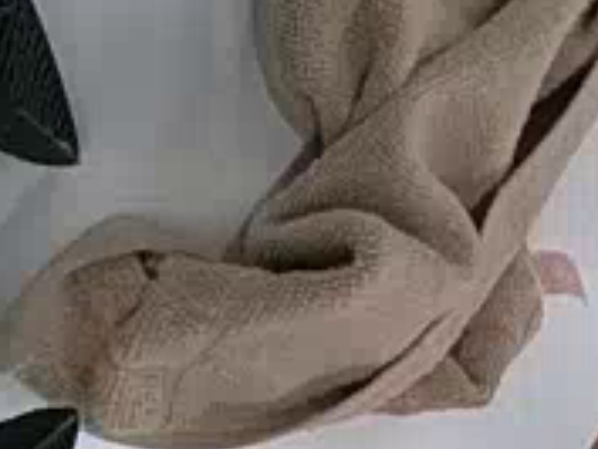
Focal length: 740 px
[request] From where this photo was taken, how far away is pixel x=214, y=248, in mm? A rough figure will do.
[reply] Its depth is about 238 mm.
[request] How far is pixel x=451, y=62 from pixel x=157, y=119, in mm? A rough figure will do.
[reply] Around 104 mm.
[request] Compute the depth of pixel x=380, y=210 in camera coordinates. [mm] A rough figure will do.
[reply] The camera is 248 mm from pixel x=380, y=210.
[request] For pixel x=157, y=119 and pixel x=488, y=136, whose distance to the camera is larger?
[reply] I'd go with pixel x=488, y=136.
